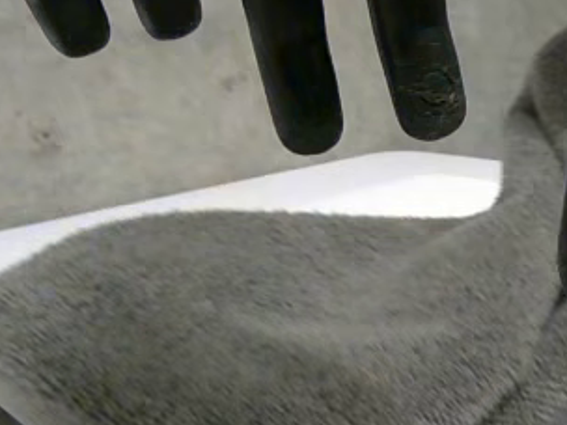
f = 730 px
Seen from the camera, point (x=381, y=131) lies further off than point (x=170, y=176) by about 6.7 inches.
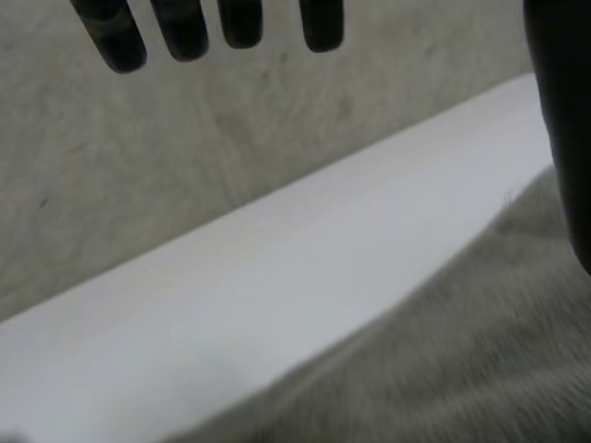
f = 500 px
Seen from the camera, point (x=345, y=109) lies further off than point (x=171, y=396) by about 16.1 inches.
